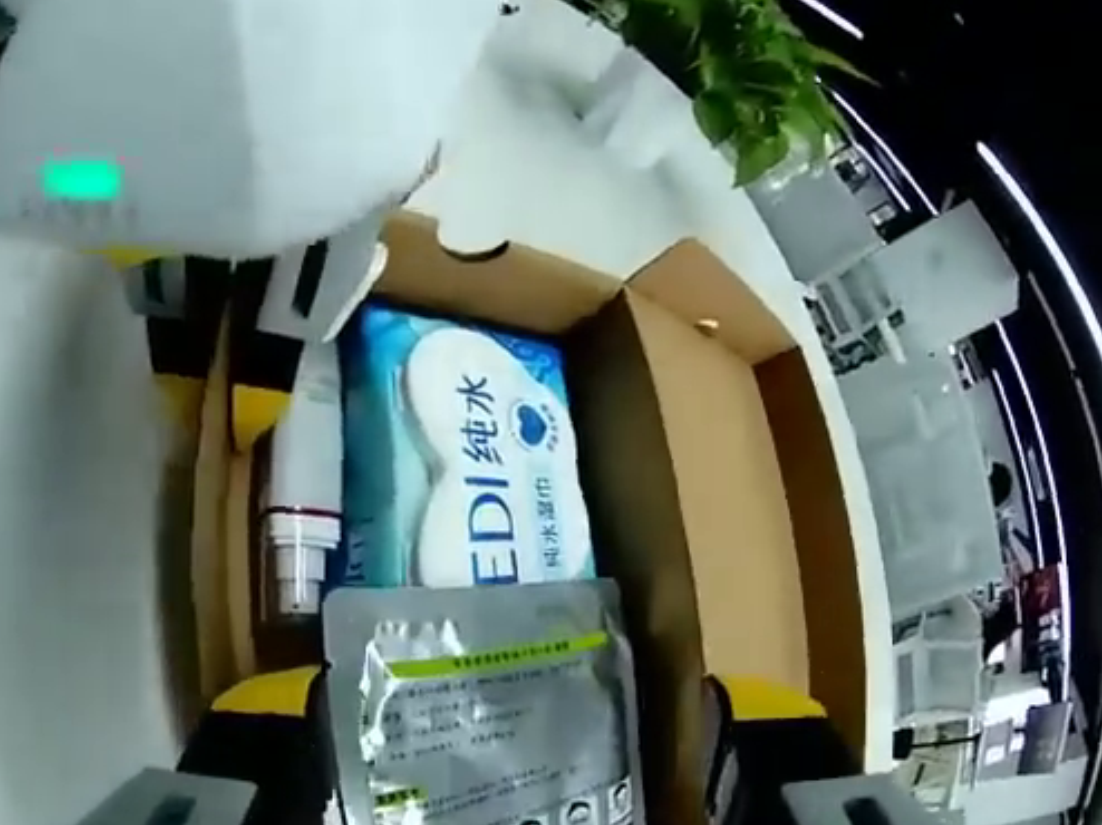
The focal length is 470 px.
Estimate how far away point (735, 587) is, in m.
0.181
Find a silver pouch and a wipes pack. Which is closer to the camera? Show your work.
Silver pouch: at (487, 699), depth ≈ 13.2 cm
Wipes pack: at (460, 447), depth ≈ 15.7 cm
Comparison: 13.2 < 15.7
Closer to the camera: silver pouch
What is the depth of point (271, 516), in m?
0.149
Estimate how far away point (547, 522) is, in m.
0.170
